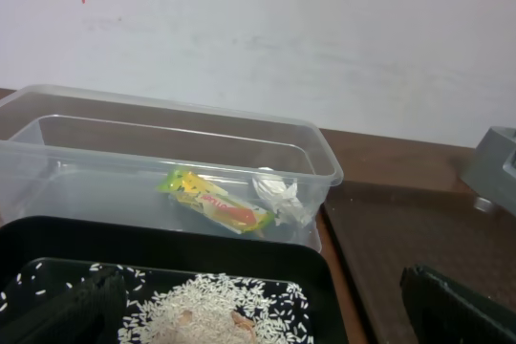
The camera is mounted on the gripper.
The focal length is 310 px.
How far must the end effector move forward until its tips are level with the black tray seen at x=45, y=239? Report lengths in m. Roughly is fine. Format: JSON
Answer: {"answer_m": 0.14}
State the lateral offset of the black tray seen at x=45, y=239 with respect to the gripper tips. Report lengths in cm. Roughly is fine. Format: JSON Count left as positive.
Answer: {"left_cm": 18}
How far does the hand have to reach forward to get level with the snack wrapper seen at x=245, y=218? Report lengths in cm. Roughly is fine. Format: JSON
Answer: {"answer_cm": 17}
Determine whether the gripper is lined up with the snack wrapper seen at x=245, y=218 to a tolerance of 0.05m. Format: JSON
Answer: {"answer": false}
